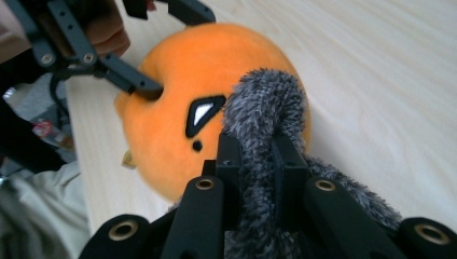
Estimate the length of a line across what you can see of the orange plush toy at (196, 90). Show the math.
Physical size ≈ 11.1 cm
Edges: (133, 157), (254, 32)
Size in pixels = sqrt((254 - 133)^2 + (157 - 32)^2) = 174 px
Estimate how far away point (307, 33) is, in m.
0.253
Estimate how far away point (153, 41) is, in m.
0.312
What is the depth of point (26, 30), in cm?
13.7
